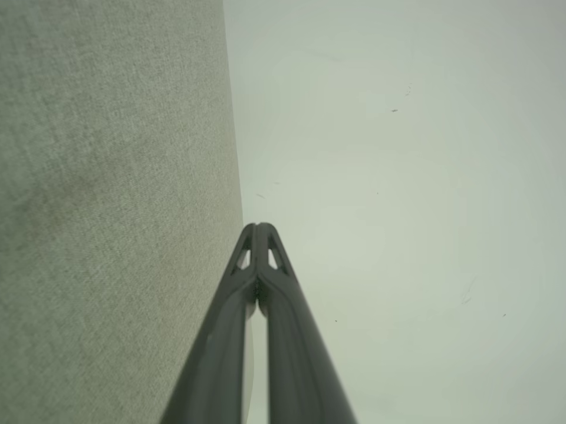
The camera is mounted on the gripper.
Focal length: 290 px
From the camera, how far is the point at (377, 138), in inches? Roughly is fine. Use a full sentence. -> Along the camera's viewing axis, the point at (377, 138) is 16 in out.
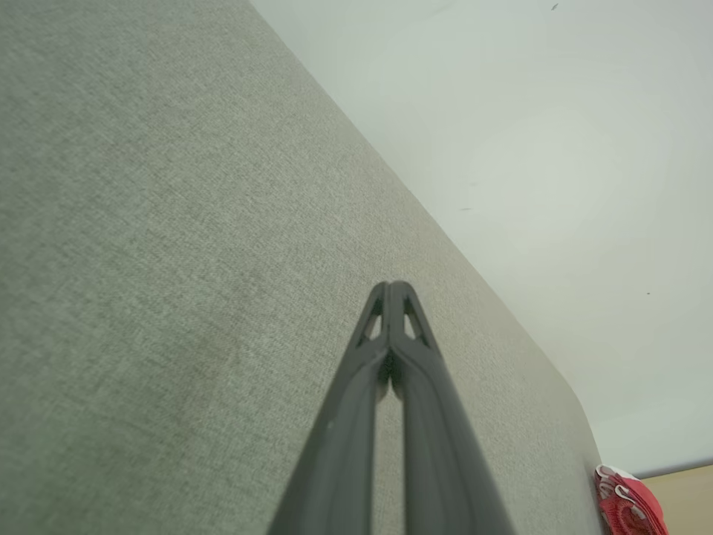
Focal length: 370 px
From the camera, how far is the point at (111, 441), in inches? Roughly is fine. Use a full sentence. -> Along the camera's viewing axis, the point at (111, 441) is 4 in out.
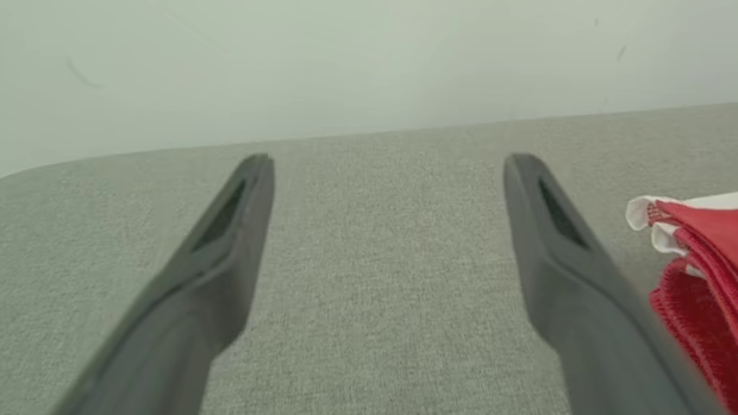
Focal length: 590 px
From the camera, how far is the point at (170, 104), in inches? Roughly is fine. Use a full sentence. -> Along the camera's viewing axis, the point at (170, 104) is 23 in out.
